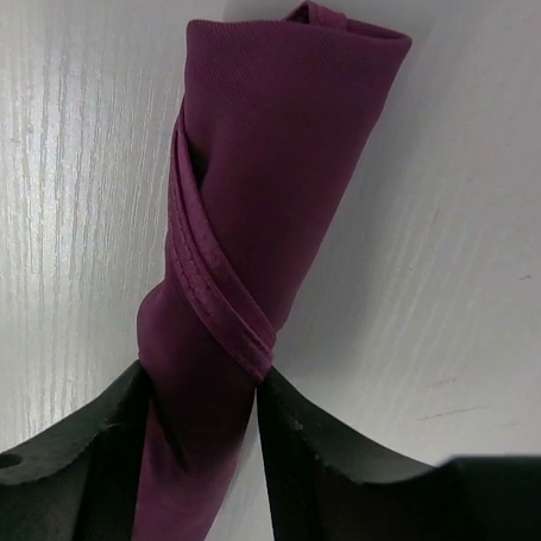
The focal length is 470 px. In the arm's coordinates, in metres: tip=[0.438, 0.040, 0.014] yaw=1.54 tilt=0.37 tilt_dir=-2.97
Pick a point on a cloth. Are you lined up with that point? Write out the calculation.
Cloth: pixel (284, 96)
Spot straight below the gripper: (198, 346)
Error right in the picture ≈ 0.020 m
Error up in the picture ≈ 0.078 m
Picture right, in the arm's axes = (cos(yaw), sin(yaw)) = (cos(1.54), sin(1.54)) = (0.031, 1.000)
Picture up, in the arm's axes = (-sin(yaw), cos(yaw)) = (-1.000, 0.031)
Move = error right × picture right + error up × picture up = 0.020 × (0.031, 1.000) + 0.078 × (-1.000, 0.031) = (-0.077, 0.022) m
Target = tip + move = (0.438, 0.040) + (-0.077, 0.022) = (0.361, 0.062) m
Length of the move = √((-0.077)² + 0.022²) = 0.080 m
Lined up (within 0.02 m)? 0.080 ≥ 0.02, so no
